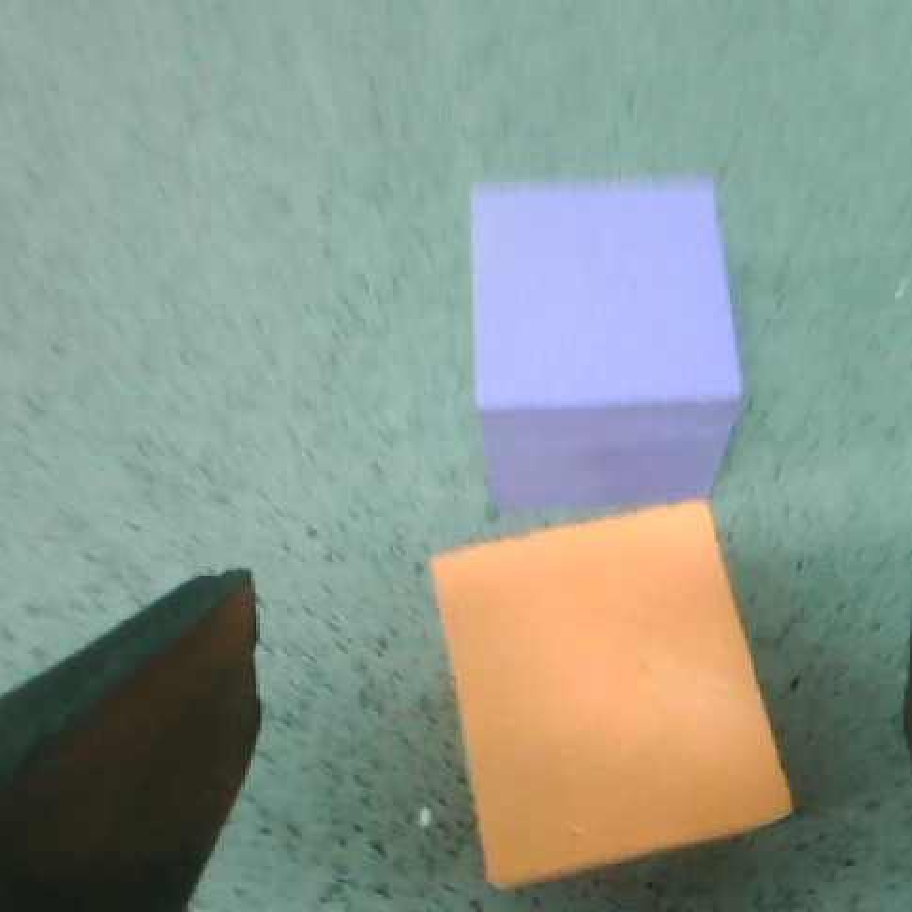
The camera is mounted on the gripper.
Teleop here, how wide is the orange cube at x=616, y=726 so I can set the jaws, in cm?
5.6 centimeters
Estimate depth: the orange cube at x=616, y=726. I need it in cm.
17.5 centimeters
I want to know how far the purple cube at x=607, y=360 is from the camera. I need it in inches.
8.3 inches
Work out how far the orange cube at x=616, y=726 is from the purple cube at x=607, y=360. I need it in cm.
7.9 centimeters
